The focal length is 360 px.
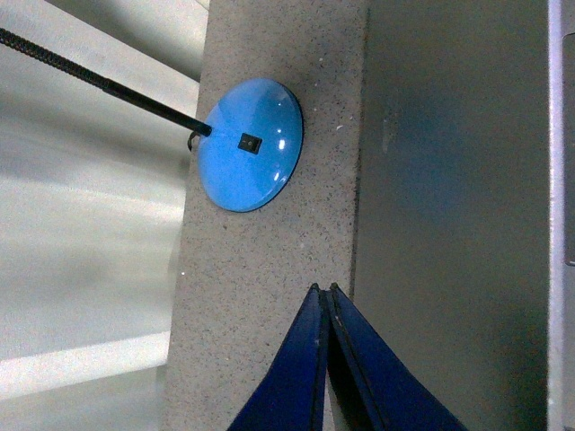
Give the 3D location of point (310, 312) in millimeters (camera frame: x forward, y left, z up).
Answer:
(84, -5, -21)

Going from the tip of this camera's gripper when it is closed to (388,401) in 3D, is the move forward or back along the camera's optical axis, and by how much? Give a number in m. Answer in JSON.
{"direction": "back", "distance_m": 0.040}

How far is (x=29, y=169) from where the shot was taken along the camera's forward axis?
0.993ft

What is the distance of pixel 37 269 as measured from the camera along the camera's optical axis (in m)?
0.331

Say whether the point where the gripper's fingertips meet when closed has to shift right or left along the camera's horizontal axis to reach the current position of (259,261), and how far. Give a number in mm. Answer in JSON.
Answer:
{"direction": "left", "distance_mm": 36}

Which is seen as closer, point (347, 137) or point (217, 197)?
point (347, 137)

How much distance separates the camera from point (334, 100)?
0.316 meters

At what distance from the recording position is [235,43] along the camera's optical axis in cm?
41.4

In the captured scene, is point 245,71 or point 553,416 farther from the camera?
point 245,71

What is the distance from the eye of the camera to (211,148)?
369mm

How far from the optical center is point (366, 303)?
0.872 feet

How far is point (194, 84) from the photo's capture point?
0.454 m

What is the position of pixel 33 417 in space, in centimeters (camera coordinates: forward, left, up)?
(32.9, 23.5, -18.3)

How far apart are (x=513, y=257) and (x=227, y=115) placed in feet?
0.904

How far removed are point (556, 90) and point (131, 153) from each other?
419mm

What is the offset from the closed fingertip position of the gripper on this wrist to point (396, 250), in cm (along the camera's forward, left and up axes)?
(15.6, -7.0, 0.0)

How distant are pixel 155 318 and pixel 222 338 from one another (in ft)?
0.314

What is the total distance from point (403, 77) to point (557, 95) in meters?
0.102

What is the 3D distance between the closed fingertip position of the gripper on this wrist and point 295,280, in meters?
0.215

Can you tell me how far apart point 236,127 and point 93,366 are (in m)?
0.272

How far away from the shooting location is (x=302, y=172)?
0.327 m

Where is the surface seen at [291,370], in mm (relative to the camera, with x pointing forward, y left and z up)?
(67, -1, -28)

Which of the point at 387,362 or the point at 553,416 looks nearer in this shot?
the point at 387,362

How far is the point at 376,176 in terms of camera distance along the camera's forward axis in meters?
0.275

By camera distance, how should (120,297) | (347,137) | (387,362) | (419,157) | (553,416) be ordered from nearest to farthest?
1. (387,362)
2. (553,416)
3. (419,157)
4. (347,137)
5. (120,297)

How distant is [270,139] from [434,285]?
0.184m

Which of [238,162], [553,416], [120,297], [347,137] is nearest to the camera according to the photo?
[553,416]
